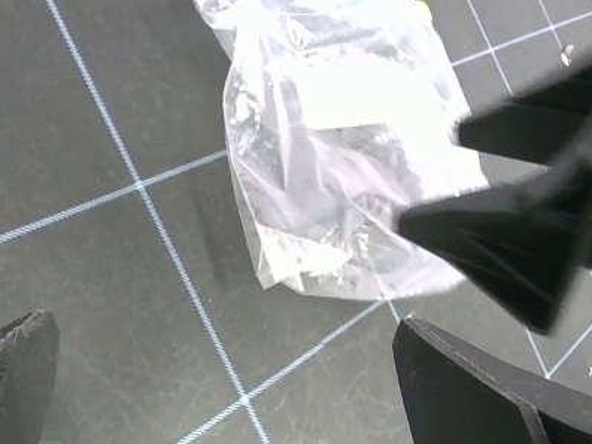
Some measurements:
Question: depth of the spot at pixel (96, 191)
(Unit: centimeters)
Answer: 24.5

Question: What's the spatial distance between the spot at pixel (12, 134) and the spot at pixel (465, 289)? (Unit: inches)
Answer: 10.8

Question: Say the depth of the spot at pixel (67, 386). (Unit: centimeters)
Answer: 21.7

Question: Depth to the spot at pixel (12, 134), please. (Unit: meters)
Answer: 0.230

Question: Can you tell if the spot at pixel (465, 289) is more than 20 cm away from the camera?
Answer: Yes

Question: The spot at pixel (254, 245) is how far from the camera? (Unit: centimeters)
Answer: 28.0

